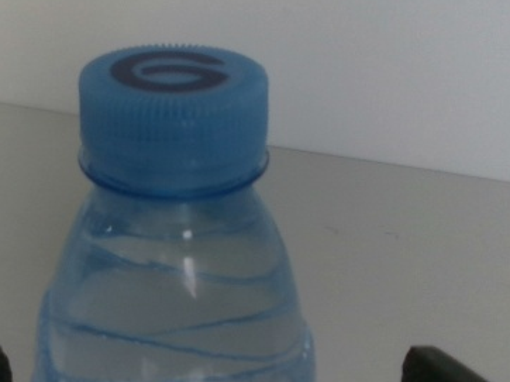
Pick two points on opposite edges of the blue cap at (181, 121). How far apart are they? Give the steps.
True span ≈ 12.8 cm
Edge pixels: (81, 121), (266, 121)
Apparent span = 266 − 81 = 185 px
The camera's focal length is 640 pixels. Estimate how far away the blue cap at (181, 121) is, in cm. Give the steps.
Distance = focal length × true span / apparent span = 640 × 12.8 / 185 = 44.3 cm
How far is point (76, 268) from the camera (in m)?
0.337
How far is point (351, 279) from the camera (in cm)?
33.3
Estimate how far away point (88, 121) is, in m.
0.442
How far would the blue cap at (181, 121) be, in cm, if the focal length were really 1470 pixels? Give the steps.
Distance = focal length × true span / apparent span = 1470 × 12.8 / 185 = 101.7 cm
